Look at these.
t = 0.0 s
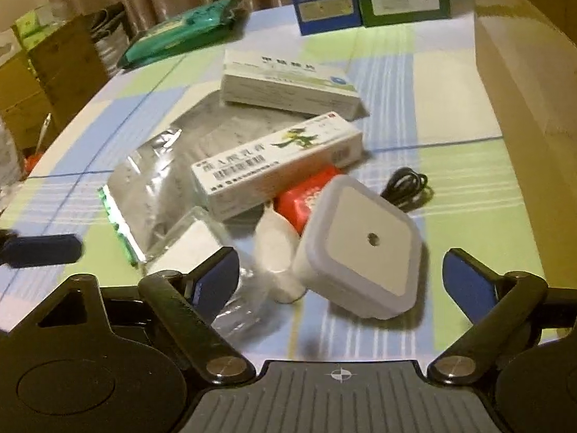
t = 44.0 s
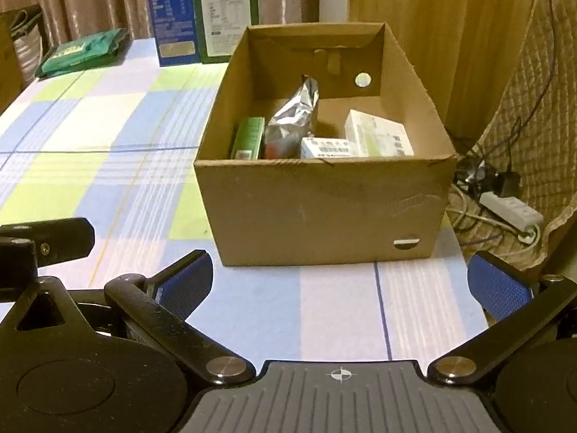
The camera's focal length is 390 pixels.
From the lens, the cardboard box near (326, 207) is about 12.5 inches away.
